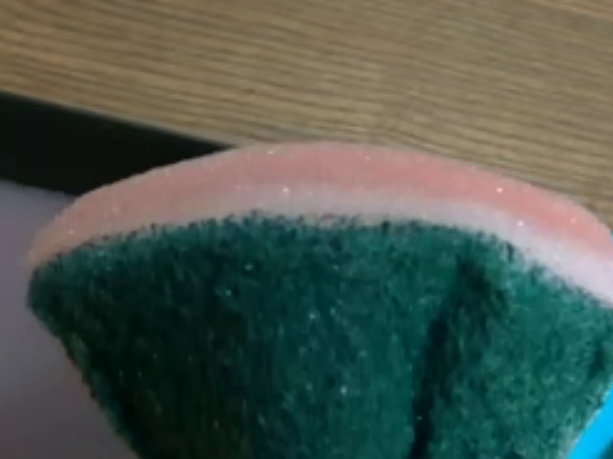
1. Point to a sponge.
[333, 380]
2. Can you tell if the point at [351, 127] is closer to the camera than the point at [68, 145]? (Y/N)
N
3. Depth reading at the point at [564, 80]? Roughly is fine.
30 cm
